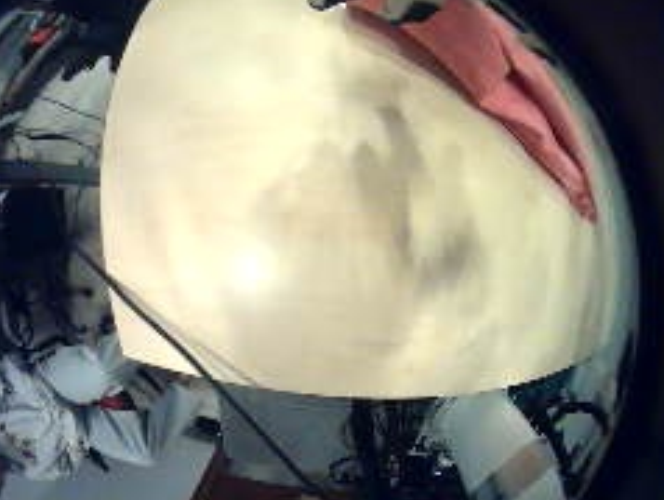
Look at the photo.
Please tell me the depth of the point at (428, 157) as seen from the camera. Use centimetres. Answer: 14.8cm
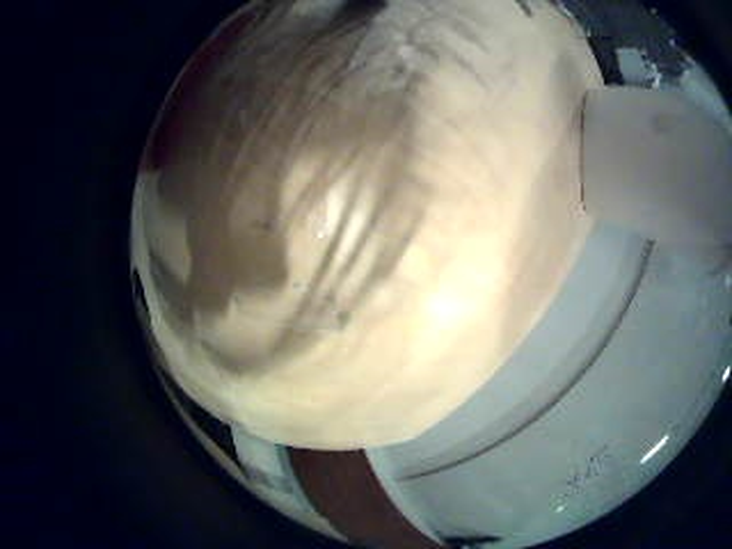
Please tell me the depth of the point at (566, 266) as seen from the camera. Use centimetres. Answer: 20.2cm
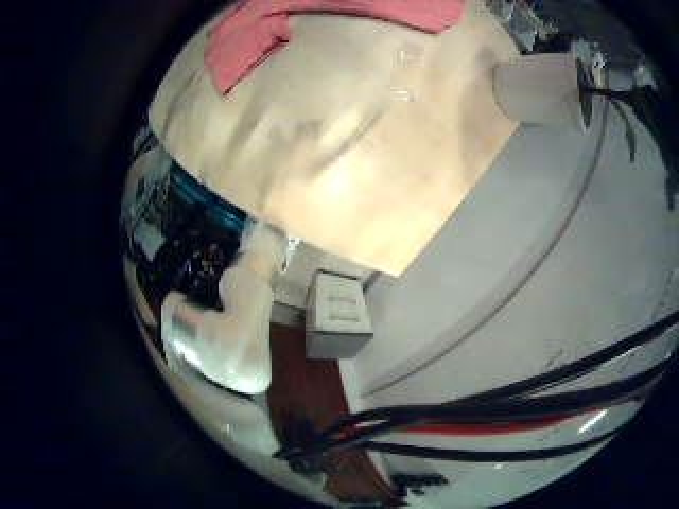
Please tell me the depth of the point at (372, 323) as seen from the camera. Use centimetres. Answer: 108.6cm
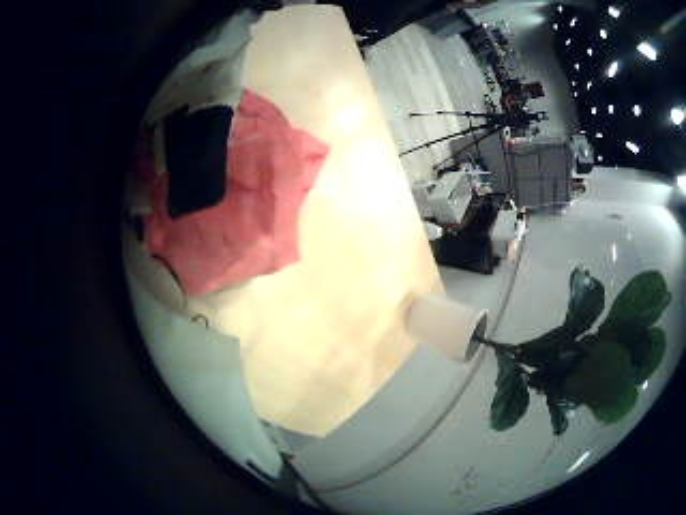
Please tell me the depth of the point at (479, 183) as seen from the camera. Use centimetres. Answer: 158.2cm
